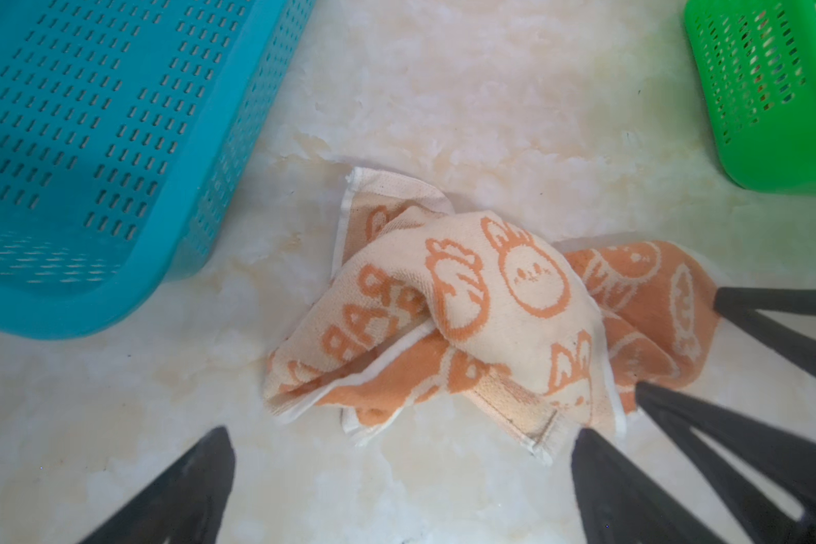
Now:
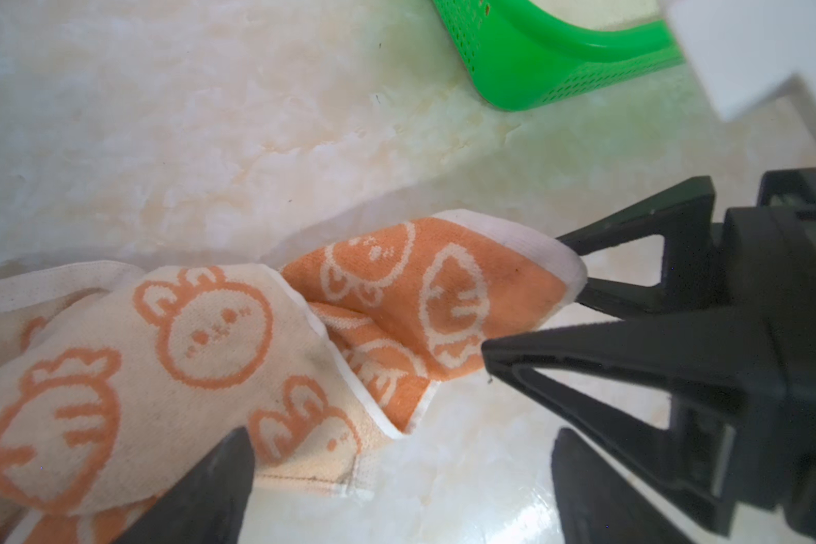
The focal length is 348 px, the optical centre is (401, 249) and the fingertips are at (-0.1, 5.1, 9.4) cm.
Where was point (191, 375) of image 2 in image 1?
[518, 296]
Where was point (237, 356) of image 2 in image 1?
[543, 298]
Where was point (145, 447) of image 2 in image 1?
[502, 328]
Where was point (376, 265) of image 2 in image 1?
[636, 265]
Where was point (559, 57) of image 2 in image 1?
out of view
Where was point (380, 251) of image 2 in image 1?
[640, 257]
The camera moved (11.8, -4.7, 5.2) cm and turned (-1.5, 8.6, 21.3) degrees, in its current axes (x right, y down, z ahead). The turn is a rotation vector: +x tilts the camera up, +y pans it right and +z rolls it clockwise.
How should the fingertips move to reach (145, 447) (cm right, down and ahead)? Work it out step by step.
Same point in image 1: (502, 328)
Lens distortion: small
Without the rotation = (502, 328) rotated by (1.5, -8.6, -21.3) degrees = (467, 285)
Parallax in x = 467 - 145 = 322 px
Pixels from centre = 467 - 401 = 66 px
Depth = (focal length × move right - pixels from centre × move ahead) / parallax = (348 × 11.8 - 66 × 5.2) / 322 = (4106.4 - 343.2) / 322 = 3763.2 / 322 = 11.7 cm
Right of the camera ≈ -8.6 cm
Down from the camera ≈ 6.3 cm
From the fingertips = (right, down, depth) - fingertips = (-8.6, 6.3, 11.7) - (-0.1, 5.1, 9.4) = (-8.5, 1.2, 2.3) cm
Between the fingers? no
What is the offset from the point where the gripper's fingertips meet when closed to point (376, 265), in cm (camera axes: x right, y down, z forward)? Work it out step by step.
Same point in image 1: (636, 265)
Lens distortion: small
Without the rotation = (636, 265) rotated by (1.5, -8.6, -21.3) degrees = (557, 185)
Parallax in x = 557 - 376 = 181 px
Pixels from centre = 557 - 401 = 156 px
Depth = (focal length × move right - pixels from centre × move ahead) / parallax = (348 × 11.8 - 156 × 5.2) / 181 = (4106.4 - 811.2) / 181 = 3295.2 / 181 = 18.2 cm
Right of the camera = (x - centre x) × depth / focal length = (376 - 401) × 18.2 / 348 = -1.3 cm
Down from the camera = (y - centre y) × depth / focal length = (265 - 249) × 18.2 / 348 = 0.8 cm
From the fingertips = (right, down, depth) - fingertips = (-1.3, 0.8, 18.2) - (-0.1, 5.1, 9.4) = (-1.2, -4.3, 8.8) cm
Between the fingers? no
